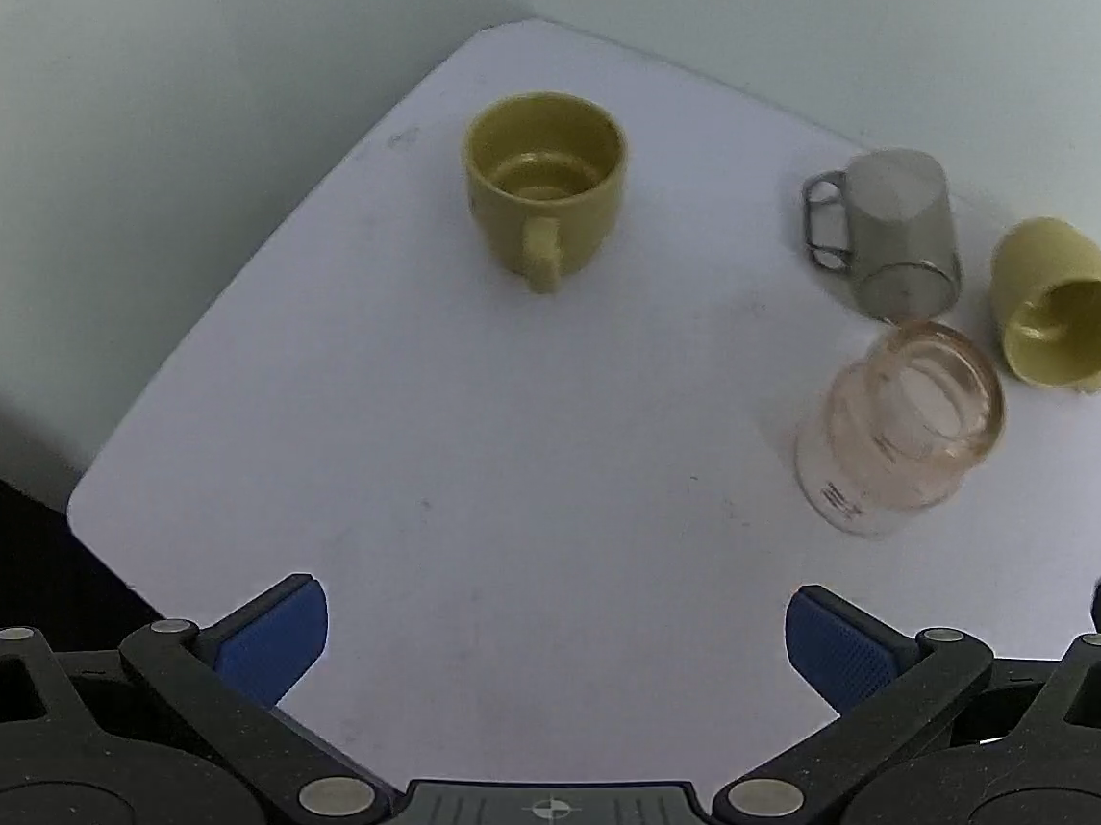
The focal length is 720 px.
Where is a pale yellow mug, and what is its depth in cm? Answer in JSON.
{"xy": [545, 159], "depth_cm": 41.5}
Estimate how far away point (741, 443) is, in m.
0.38
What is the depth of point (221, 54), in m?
0.71
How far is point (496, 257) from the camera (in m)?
0.43
